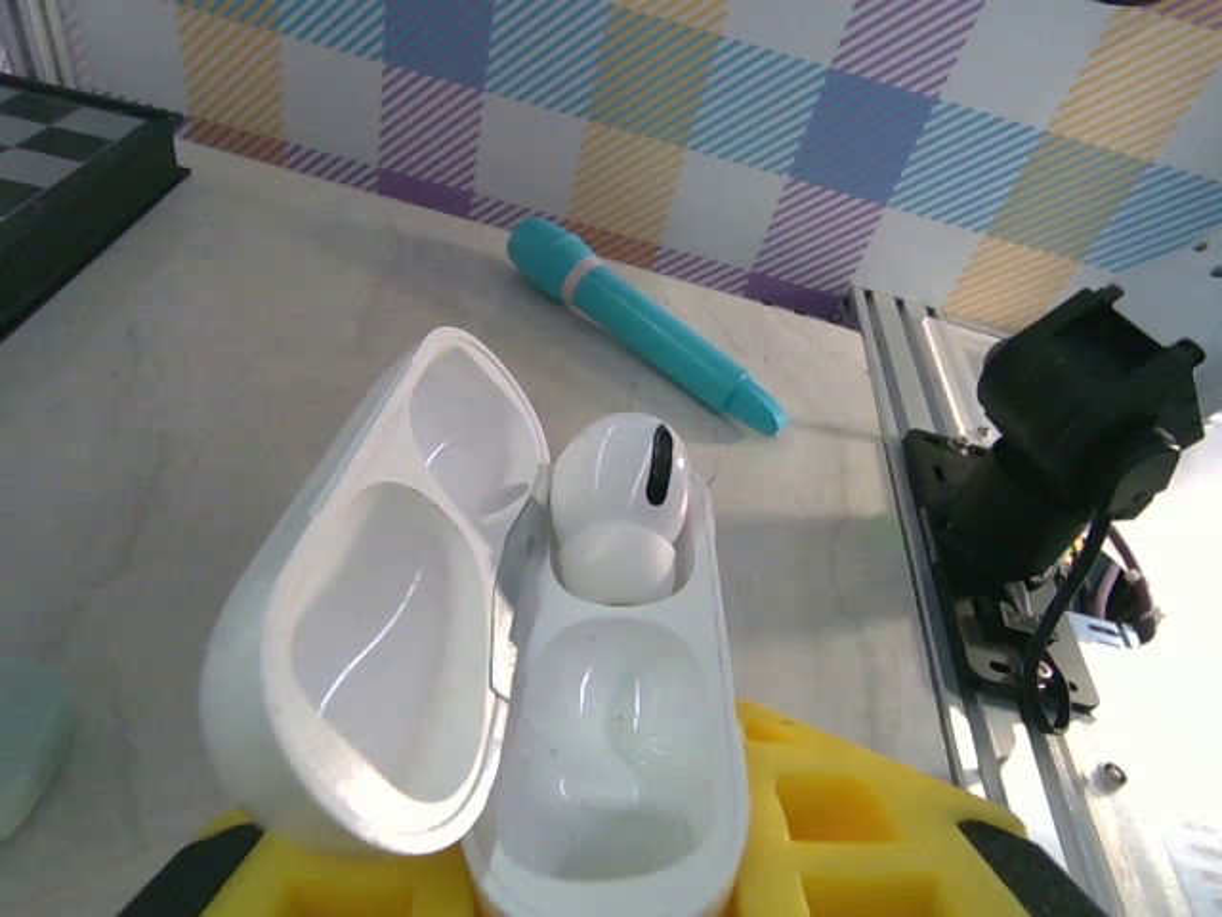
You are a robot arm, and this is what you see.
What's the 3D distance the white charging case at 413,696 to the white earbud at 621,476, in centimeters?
Around 3.2 cm
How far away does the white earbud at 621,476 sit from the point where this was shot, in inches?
Around 3.1 in
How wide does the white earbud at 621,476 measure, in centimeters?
Around 1.4 cm
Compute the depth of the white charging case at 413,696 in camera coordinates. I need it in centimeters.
Around 5.8 cm
